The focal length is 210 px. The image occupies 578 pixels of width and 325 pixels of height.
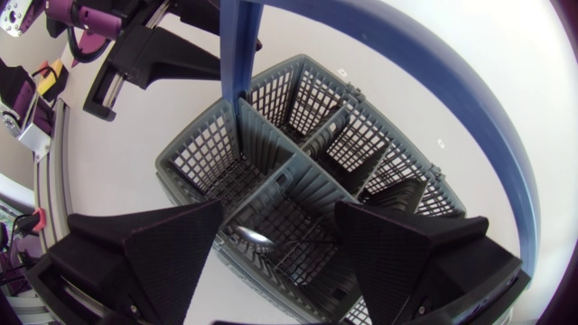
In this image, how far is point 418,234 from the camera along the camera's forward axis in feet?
0.14

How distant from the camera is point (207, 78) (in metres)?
0.13

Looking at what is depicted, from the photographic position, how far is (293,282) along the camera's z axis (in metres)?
0.20

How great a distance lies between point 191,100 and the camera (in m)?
0.27

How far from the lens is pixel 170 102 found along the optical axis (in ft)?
0.88

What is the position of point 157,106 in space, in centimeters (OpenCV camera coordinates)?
(-18.3, -6.7, 26.1)

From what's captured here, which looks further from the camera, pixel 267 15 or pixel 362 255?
pixel 267 15

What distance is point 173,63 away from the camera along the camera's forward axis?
0.340ft

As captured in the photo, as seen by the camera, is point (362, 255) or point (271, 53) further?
point (271, 53)

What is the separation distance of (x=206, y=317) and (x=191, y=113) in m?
0.27

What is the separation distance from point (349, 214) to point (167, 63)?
0.14m

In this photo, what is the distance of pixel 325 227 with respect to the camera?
21.7cm

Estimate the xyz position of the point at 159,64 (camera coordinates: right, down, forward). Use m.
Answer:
(-0.076, -0.055, 0.104)

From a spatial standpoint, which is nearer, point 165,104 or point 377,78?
point 165,104

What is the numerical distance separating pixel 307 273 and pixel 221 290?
0.325 ft

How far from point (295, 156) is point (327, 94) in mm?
70

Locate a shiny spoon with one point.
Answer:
(253, 236)

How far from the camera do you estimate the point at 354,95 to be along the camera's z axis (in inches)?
6.49
